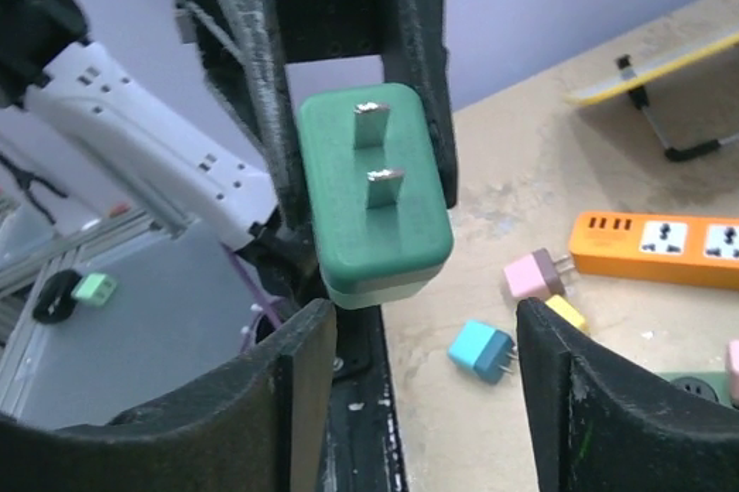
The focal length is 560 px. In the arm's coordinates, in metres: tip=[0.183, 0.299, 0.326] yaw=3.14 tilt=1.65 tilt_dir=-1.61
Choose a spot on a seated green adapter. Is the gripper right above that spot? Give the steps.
Seated green adapter: pixel (375, 190)
Where the gripper would land: (426, 306)
Error right in the picture ≈ 0.011 m, after correcting for the viewing angle (in raw pixels, the point is left of the landing spot)
Error up in the picture ≈ -0.013 m, after correcting for the viewing angle (in raw pixels, the point is above the landing spot)
Picture right, in the arm's axes = (cos(yaw), sin(yaw)) = (cos(3.14), sin(3.14)) = (-1.000, 0.002)
Picture up, in the arm's axes = (-sin(yaw), cos(yaw)) = (-0.002, -1.000)
Move = error right × picture right + error up × picture up = 0.011 × (-1.000, 0.002) + (-0.013) × (-0.002, -1.000) = (-0.011, 0.013) m
New position = tip + move = (0.183, 0.299) + (-0.011, 0.013) = (0.172, 0.312) m
Length of the move = √((-0.011)² + 0.013²) = 0.017 m
Lined up (within 0.02 m)? 0.017 < 0.02, so yes
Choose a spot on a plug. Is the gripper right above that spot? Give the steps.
Plug: pixel (482, 349)
Where the gripper would land: (426, 306)
Error right in the picture ≈ -0.063 m, after correcting for the viewing angle (in raw pixels, the point is right of the landing spot)
Error up in the picture ≈ 0.170 m, after correcting for the viewing angle (in raw pixels, the point is below the landing spot)
Picture right, in the arm's axes = (cos(yaw), sin(yaw)) = (cos(3.14), sin(3.14)) = (-1.000, 0.002)
Picture up, in the arm's axes = (-sin(yaw), cos(yaw)) = (-0.002, -1.000)
Move = error right × picture right + error up × picture up = -0.063 × (-1.000, 0.002) + 0.170 × (-0.002, -1.000) = (0.063, -0.170) m
New position = tip + move = (0.183, 0.299) + (0.063, -0.170) = (0.246, 0.129) m
Length of the move = √(0.063² + (-0.170)²) = 0.181 m
Lined up (within 0.02 m)? 0.181 ≥ 0.02, so no
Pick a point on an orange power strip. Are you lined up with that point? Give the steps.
Orange power strip: pixel (686, 250)
Where the gripper would land: (426, 306)
Error right in the picture ≈ 0.117 m
Error up in the picture ≈ 0.215 m
Picture right, in the arm's axes = (cos(yaw), sin(yaw)) = (cos(3.14), sin(3.14)) = (-1.000, 0.002)
Picture up, in the arm's axes = (-sin(yaw), cos(yaw)) = (-0.002, -1.000)
Move = error right × picture right + error up × picture up = 0.117 × (-1.000, 0.002) + 0.215 × (-0.002, -1.000) = (-0.117, -0.215) m
New position = tip + move = (0.183, 0.299) + (-0.117, -0.215) = (0.066, 0.084) m
Length of the move = √((-0.117)² + (-0.215)²) = 0.245 m
Lined up (within 0.02 m)? 0.245 ≥ 0.02, so no
